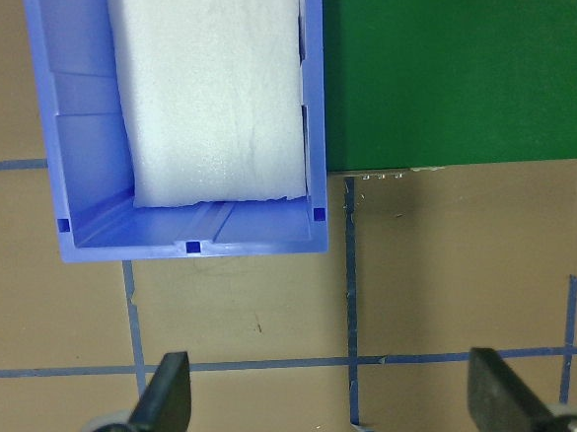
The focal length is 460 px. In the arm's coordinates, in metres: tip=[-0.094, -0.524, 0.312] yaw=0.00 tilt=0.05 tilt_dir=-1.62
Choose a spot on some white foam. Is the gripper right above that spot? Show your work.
White foam: at (204, 28)
Where the gripper would land: (308, 234)
Error right in the picture ≈ -0.086 m
Error up in the picture ≈ 0.168 m
Picture right, in the arm's axes = (cos(yaw), sin(yaw)) = (cos(0.00), sin(0.00)) = (1.000, 0.000)
Picture up, in the arm's axes = (-sin(yaw), cos(yaw)) = (0.000, 1.000)
Move = error right · picture right + error up · picture up = -0.086 · (1.000, 0.000) + 0.168 · (0.000, 1.000) = (-0.086, 0.168) m
Goal = tip + move = (-0.094, -0.524) + (-0.086, 0.168) = (-0.180, -0.356) m
Distance to move = √((-0.086)² + 0.168²) = 0.189 m
Lined up (within 0.02 m)? 0.189 ≥ 0.02, so no
